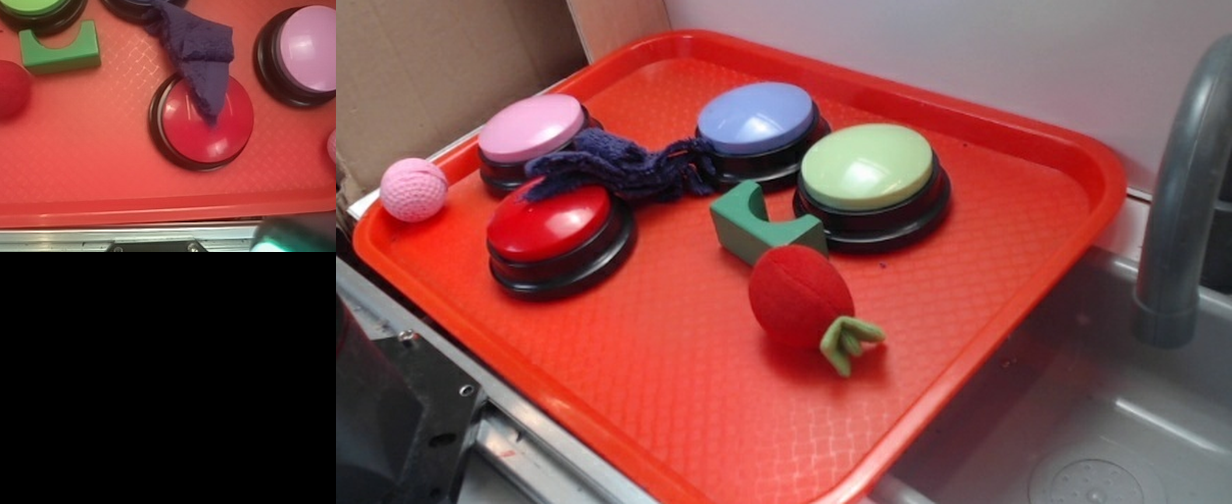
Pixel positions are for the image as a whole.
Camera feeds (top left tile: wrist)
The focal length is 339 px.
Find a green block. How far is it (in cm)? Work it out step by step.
Pixel: (62, 53)
Edges: (22, 54), (97, 42)
Span in the image = √((97 - 22)² + (54 - 42)²) = 76 px
Physical span ≈ 5.9 cm
Distance from the camera = focal length × physical span / span in the image = 339 × 5.9 / 76 = 26.3 cm
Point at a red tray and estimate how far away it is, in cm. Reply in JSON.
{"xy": [82, 179], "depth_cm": 28.2}
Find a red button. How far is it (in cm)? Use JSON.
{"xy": [201, 123], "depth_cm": 25.5}
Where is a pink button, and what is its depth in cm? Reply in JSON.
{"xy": [317, 50], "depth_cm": 25.6}
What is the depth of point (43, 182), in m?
0.281
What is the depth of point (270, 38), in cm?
27.0
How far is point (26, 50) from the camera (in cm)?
25.7
